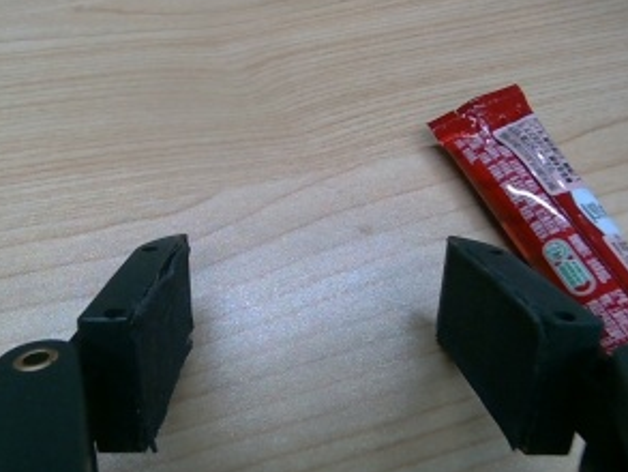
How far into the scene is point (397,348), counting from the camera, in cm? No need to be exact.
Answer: 11 cm
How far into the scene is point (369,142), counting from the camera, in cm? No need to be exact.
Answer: 14 cm
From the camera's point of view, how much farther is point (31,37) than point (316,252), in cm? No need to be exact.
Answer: 3 cm
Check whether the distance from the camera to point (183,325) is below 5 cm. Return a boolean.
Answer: False
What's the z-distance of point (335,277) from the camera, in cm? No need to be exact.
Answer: 11 cm
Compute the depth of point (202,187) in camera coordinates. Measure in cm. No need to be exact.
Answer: 12 cm
